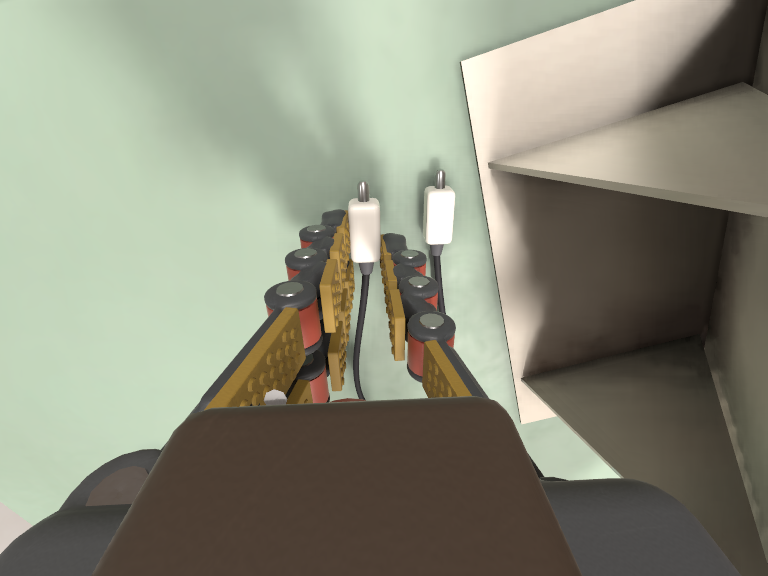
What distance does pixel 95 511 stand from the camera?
0.047 m

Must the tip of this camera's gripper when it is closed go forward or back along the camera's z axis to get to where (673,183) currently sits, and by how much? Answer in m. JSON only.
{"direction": "back", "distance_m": 0.063}

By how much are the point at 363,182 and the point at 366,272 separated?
0.046 m

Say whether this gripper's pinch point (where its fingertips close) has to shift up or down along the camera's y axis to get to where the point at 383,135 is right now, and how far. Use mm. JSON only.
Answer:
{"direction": "up", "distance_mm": 68}

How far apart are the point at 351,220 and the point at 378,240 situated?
0.016 meters

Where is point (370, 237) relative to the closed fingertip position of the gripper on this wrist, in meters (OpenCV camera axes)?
(0.002, -0.014, 0.001)

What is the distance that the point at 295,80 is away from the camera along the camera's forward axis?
168mm

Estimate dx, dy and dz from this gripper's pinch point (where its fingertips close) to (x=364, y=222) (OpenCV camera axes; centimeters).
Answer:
(-0.1, -2.0, -0.3)

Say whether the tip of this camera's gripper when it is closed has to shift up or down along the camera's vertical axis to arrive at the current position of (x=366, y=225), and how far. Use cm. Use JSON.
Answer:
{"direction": "up", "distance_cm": 1.9}

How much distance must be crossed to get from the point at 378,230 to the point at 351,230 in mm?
13

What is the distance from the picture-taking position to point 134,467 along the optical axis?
2.09 inches

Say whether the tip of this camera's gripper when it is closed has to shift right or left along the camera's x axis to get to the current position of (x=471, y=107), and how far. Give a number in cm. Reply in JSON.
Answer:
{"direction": "right", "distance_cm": 5.2}

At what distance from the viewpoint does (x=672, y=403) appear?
213mm

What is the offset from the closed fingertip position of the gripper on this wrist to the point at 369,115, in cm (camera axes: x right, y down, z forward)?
(0.1, -7.6, 0.8)

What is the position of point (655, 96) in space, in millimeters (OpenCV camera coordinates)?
(134, -94, 174)

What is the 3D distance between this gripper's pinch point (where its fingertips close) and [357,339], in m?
0.063

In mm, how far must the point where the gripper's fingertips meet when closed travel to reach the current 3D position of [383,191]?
51

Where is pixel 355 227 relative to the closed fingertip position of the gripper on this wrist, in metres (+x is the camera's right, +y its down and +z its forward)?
(-0.005, -0.018, -0.002)

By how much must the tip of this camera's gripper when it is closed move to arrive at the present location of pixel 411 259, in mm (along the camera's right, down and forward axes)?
(20, -2, -18)

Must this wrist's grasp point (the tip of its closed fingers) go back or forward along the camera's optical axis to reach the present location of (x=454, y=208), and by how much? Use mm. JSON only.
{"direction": "forward", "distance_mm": 32}
